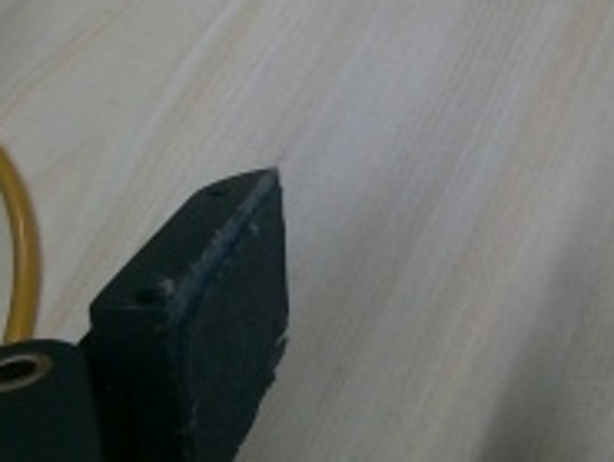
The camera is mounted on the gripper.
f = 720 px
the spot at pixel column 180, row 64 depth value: 0.210 m
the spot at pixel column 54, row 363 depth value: 0.075 m
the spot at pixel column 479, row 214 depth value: 0.172 m
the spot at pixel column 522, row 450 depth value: 0.148 m
